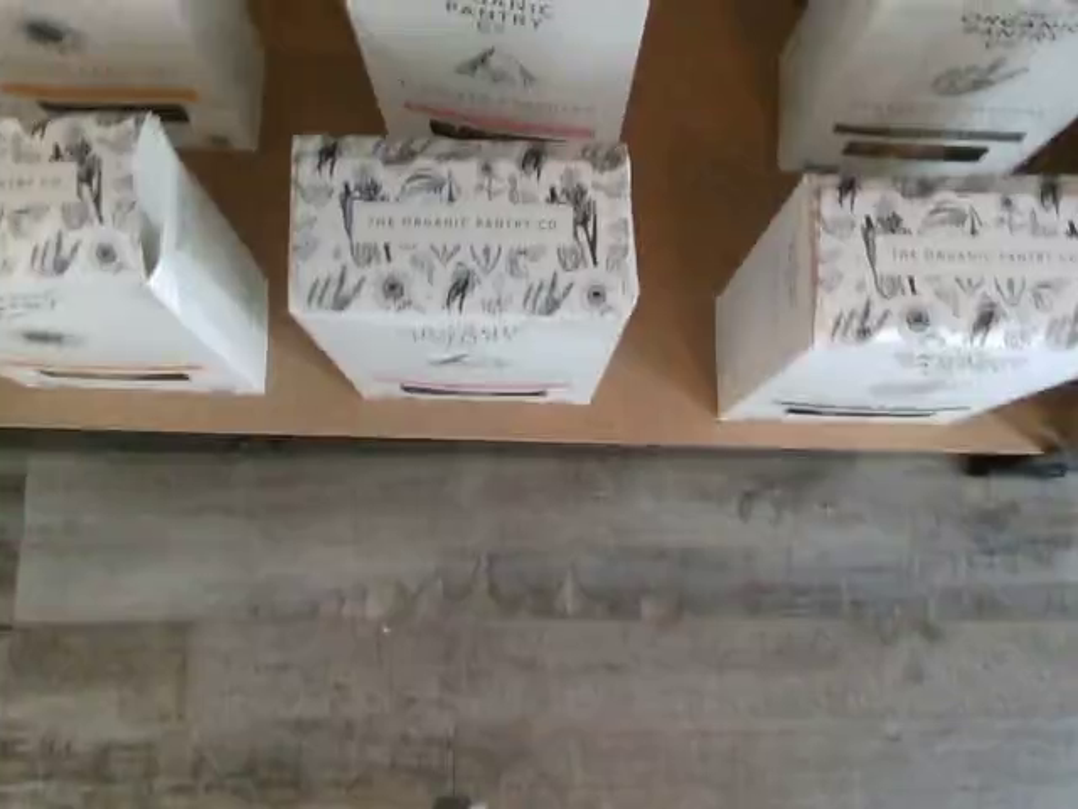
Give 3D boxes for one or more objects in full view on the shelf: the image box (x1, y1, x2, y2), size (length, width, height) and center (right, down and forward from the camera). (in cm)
white patterned box: [290, 137, 638, 404]; [11.9, 6.9, 18.7]; [-2.7, -4.4, 44.5] cm

